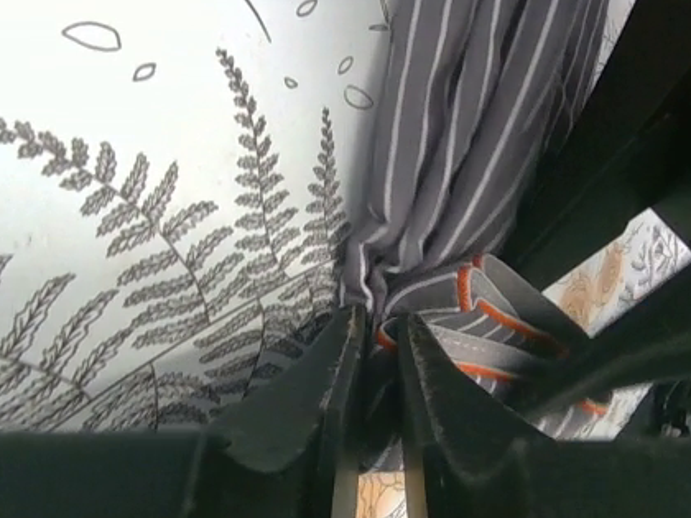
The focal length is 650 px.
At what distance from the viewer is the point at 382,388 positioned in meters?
0.141

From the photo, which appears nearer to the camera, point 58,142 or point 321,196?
point 58,142

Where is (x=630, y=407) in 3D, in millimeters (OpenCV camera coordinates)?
(168, 87, 369)

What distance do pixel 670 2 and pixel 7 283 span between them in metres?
0.132

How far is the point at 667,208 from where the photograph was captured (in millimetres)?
183

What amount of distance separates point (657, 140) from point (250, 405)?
0.113m

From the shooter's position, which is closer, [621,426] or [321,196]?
[321,196]

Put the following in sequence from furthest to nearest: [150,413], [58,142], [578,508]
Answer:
[150,413]
[58,142]
[578,508]

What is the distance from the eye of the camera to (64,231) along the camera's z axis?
9.8cm

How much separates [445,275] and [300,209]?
37mm

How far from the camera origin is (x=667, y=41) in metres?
0.130

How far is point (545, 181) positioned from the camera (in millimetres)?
159

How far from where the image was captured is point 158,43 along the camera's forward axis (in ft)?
0.338

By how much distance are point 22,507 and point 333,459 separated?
0.053 m

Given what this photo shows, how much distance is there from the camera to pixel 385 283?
0.149 metres

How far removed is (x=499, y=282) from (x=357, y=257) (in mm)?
35

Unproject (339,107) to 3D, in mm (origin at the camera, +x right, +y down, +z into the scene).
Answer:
(-1, -32, 136)

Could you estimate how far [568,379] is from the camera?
0.150m

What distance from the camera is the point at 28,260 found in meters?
0.095

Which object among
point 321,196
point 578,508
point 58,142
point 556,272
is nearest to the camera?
point 578,508

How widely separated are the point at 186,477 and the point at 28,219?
0.072 m

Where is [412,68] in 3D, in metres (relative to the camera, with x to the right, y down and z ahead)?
(0.015, -0.041, 0.139)
